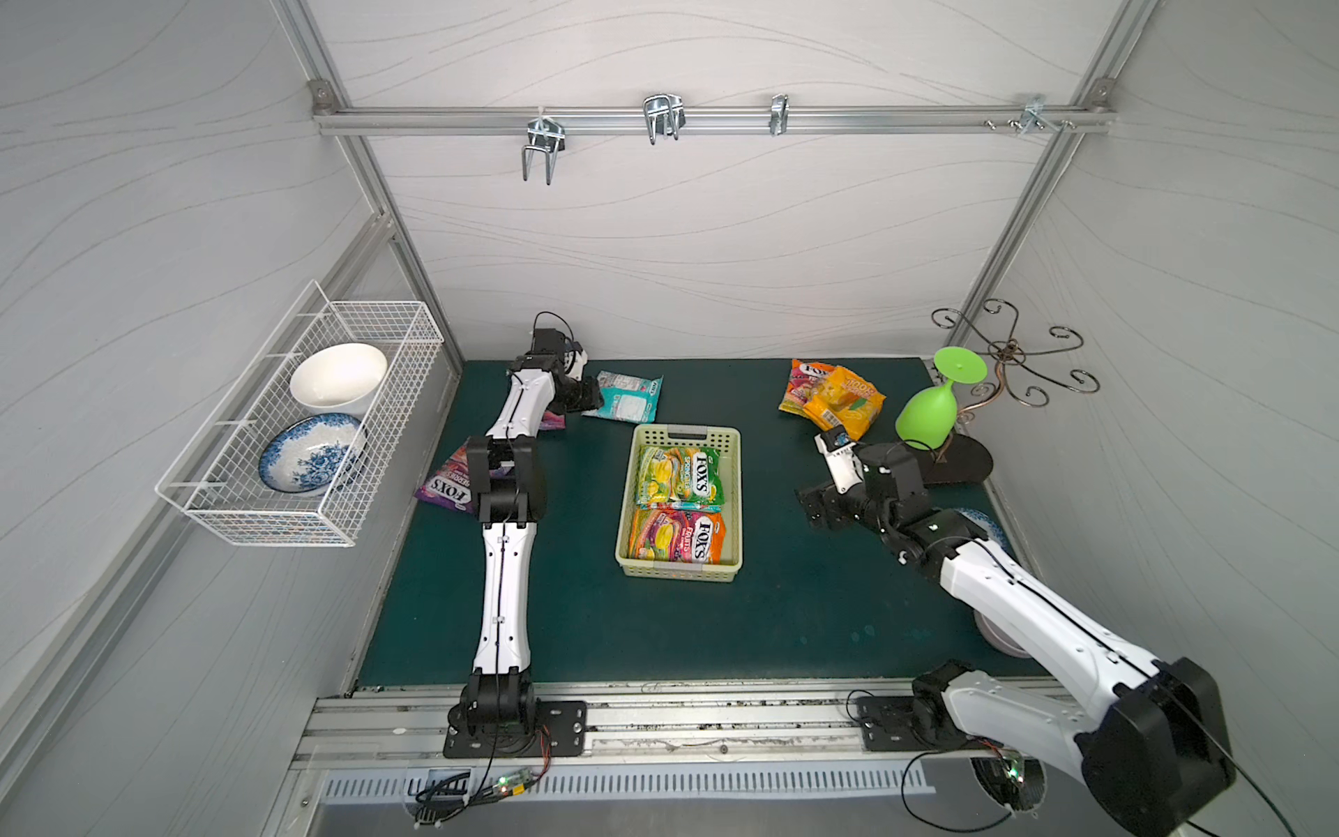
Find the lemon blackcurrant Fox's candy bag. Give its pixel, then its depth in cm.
(689, 536), 93.0 cm
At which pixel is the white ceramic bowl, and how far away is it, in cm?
(327, 378), 78.6 cm
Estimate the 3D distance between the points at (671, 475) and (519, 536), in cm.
35.5
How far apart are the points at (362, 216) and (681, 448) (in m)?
0.724
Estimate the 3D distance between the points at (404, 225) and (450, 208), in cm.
10.1
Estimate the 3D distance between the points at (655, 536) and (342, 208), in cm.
78.4
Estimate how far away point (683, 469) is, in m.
1.005
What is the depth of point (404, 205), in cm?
95.8
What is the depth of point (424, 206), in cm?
95.6
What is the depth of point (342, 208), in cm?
87.4
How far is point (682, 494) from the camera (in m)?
0.967
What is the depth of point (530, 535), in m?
0.728
